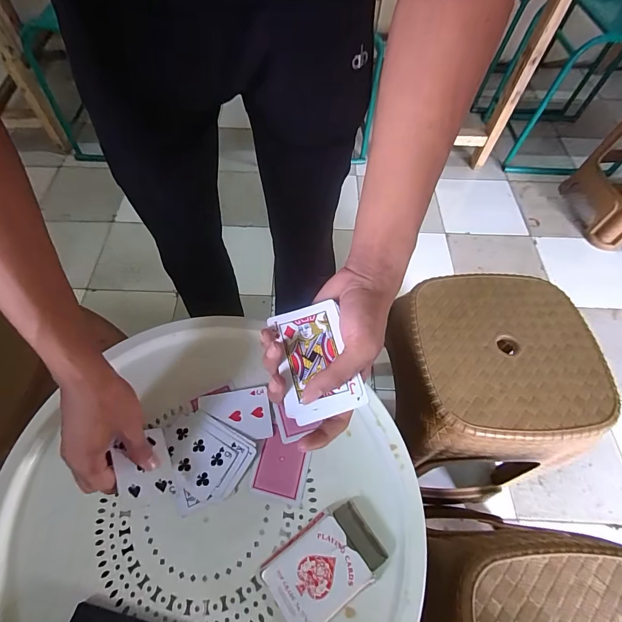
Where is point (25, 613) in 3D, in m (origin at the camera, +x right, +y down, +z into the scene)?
(-0.271, 0.287, 0.302)

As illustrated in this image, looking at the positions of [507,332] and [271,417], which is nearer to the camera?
[271,417]

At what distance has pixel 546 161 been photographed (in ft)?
5.264

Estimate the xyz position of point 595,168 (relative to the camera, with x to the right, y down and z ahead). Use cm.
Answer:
(96.6, -48.3, 132.4)

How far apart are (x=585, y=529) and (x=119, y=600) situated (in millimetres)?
990

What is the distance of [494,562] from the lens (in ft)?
1.312

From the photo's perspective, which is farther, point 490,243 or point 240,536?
point 490,243

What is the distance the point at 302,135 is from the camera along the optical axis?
45.9cm

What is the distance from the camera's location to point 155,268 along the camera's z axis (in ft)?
3.716

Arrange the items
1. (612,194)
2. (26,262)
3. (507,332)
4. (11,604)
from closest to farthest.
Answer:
(26,262)
(11,604)
(507,332)
(612,194)

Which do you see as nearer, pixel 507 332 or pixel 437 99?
pixel 437 99

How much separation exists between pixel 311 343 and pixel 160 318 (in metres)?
0.882

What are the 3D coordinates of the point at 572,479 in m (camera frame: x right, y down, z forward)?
(0.630, 0.414, 0.897)

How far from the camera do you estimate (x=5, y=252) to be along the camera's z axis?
0.254m

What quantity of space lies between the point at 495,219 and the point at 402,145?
1300mm

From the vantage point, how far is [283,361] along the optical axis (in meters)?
0.303

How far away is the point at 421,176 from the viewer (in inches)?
11.87

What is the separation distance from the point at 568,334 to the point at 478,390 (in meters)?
0.183

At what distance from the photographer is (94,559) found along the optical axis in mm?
334

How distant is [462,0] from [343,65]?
0.186m

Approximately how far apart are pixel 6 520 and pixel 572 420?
0.688 metres

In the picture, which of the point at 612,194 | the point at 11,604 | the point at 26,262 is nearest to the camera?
the point at 26,262

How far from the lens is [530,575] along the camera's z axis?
1.307 feet
